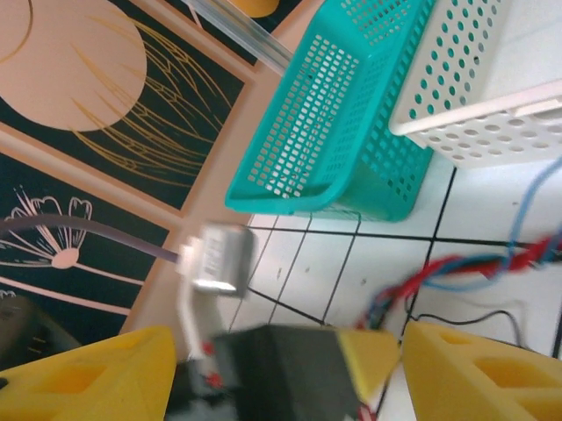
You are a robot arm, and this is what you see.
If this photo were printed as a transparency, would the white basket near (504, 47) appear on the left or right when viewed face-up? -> right
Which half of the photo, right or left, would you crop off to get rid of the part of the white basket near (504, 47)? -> right
